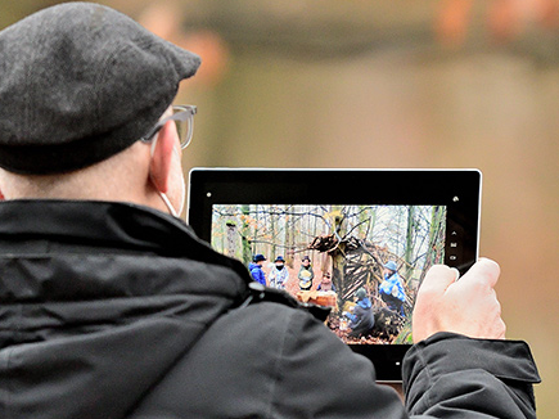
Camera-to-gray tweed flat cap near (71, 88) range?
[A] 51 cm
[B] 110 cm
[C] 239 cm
B
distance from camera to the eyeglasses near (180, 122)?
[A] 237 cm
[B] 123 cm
B
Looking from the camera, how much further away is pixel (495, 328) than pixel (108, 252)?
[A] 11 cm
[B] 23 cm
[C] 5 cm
B
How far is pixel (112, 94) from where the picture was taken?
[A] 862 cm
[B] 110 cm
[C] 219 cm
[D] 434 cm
B
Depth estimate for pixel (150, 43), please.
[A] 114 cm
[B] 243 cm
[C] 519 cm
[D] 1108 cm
A
